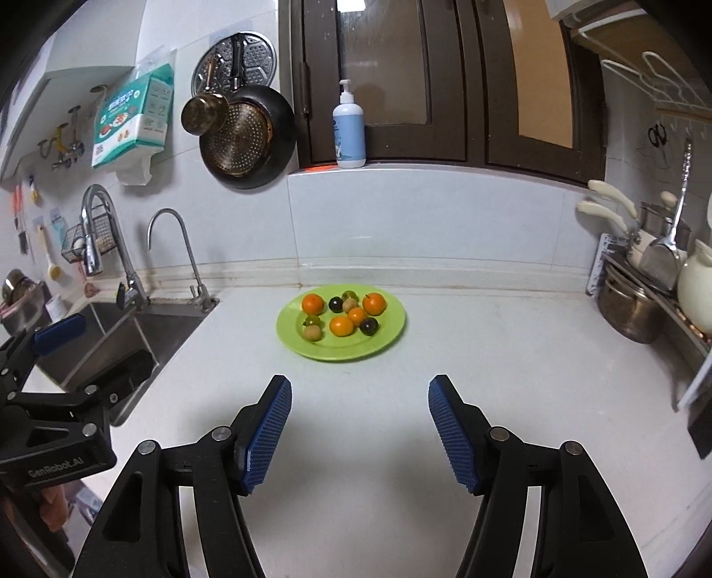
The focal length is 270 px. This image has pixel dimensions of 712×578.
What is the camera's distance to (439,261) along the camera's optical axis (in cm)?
55.4

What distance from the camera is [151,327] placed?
1.700 feet

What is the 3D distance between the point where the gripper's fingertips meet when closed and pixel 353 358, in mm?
278

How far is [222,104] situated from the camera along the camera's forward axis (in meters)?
0.362

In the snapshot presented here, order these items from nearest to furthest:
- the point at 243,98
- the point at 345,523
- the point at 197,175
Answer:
the point at 345,523 → the point at 243,98 → the point at 197,175

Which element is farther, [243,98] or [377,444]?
[243,98]

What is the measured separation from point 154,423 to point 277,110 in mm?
555

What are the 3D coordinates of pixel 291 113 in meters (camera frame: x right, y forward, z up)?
(-0.128, 0.409, 0.360)

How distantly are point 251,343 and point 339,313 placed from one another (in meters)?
0.167

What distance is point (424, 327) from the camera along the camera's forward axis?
45.9cm

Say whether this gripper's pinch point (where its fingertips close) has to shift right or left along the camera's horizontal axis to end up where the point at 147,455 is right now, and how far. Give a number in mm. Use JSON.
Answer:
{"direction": "left", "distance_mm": 68}

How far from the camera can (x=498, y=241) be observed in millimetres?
512

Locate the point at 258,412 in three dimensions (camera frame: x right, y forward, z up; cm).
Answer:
(-3.6, 8.8, -3.8)

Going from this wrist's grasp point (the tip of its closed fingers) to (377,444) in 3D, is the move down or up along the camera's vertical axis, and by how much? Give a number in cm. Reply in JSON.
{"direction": "down", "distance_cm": 11.9}

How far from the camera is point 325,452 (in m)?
0.272

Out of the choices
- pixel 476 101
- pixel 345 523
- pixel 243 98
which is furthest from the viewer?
pixel 476 101

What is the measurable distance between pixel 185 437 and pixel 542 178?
80.9cm

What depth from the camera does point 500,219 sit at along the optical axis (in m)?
0.486

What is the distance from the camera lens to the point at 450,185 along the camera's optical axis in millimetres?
467

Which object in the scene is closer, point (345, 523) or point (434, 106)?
point (345, 523)

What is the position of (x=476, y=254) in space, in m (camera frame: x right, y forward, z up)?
(0.246, 0.534, 0.107)

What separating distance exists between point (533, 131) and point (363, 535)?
2.452 ft

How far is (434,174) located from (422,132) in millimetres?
114

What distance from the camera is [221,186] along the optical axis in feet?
1.676

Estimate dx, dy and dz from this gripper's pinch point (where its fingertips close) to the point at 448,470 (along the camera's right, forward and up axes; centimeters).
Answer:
(9.3, 11.3, -13.8)

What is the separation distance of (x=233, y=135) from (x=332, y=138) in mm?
205

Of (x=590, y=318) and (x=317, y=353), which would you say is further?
(x=590, y=318)
